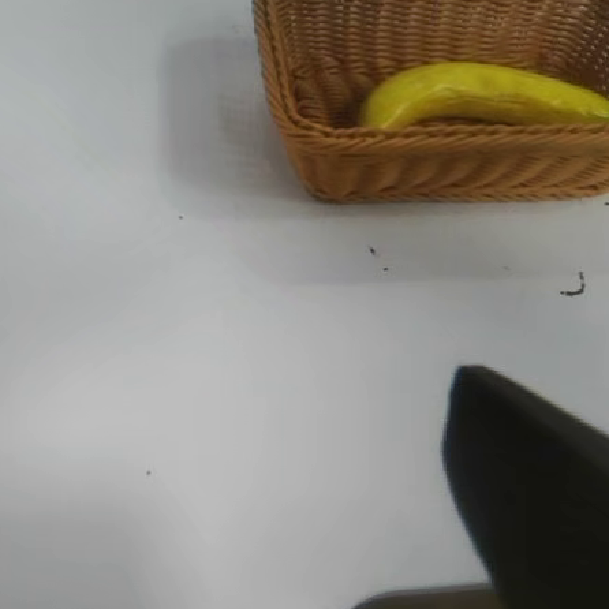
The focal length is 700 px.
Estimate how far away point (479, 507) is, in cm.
11.2
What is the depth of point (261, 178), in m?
0.498
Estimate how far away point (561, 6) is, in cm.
53.7
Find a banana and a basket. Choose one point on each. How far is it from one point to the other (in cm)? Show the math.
Banana: pixel (492, 96), depth ≈ 47.8 cm
Basket: pixel (428, 174), depth ≈ 44.3 cm
Difference in the image plane ≈ 7.8 cm
Depth difference = 47.8 - 44.3 = 3.5 cm
Total distance = √(difference in the image plane² + depth difference²) = √(7.8² + 3.5²) = 8.5 cm
